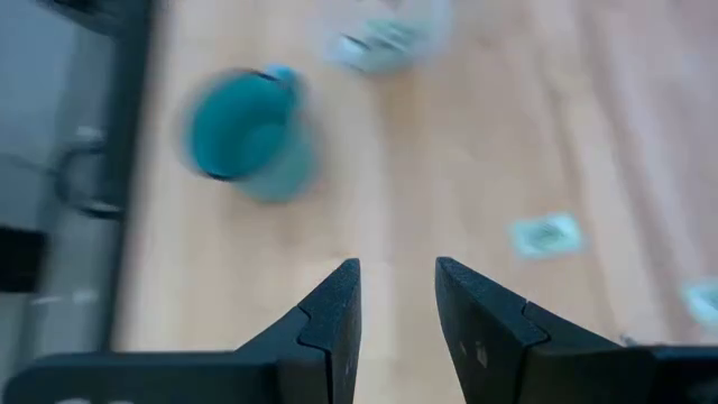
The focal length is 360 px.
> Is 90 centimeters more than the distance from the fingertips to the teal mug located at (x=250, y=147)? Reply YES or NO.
YES
